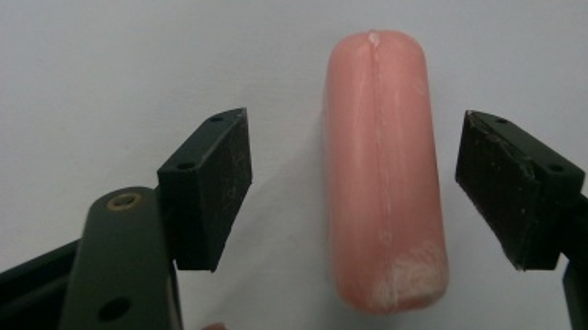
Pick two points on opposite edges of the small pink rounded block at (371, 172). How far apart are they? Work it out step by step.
Actual size ≈ 3.0 cm
Endpoints: (328, 177), (436, 166)
Size in pixels = √((436 − 328)² + (177 − 166)²) = 109 px
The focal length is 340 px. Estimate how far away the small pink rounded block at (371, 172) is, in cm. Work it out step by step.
Distance from the camera = focal length × actual size / size in pixels = 340 × 3.0 / 109 = 9.4 cm
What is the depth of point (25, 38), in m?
0.15
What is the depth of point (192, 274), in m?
0.13
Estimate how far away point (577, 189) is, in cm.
7.1
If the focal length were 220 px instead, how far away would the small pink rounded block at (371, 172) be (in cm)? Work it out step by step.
Distance from the camera = focal length × actual size / size in pixels = 220 × 3.0 / 109 = 6.1 cm
